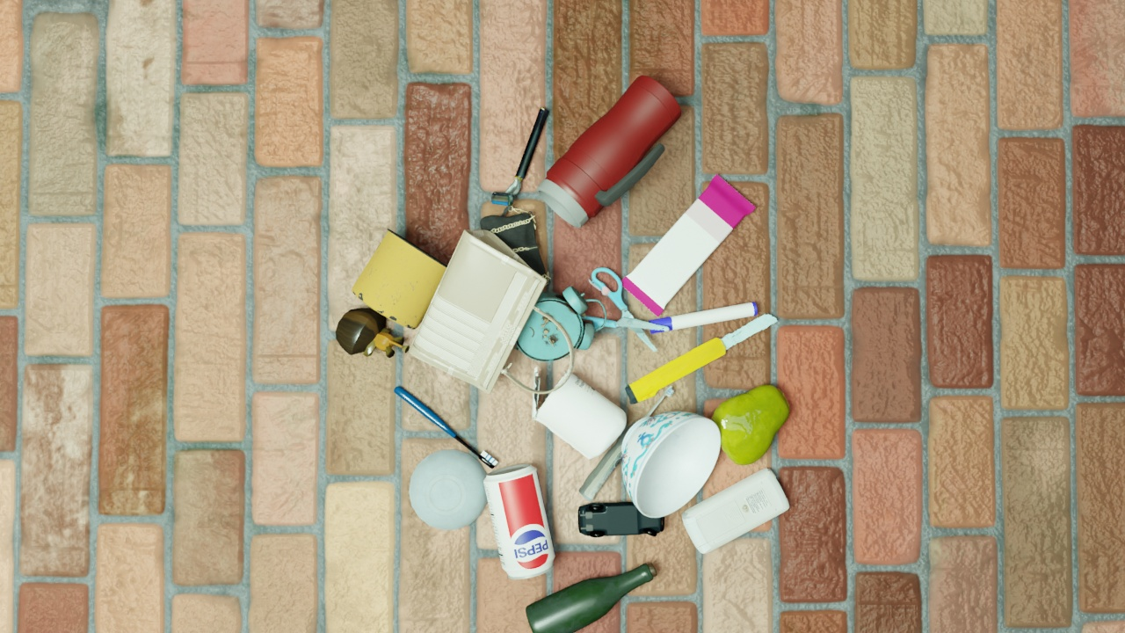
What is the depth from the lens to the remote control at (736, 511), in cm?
105.8
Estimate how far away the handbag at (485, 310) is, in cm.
98.8
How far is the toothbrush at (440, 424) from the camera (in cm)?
106.2
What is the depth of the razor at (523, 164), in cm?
107.2
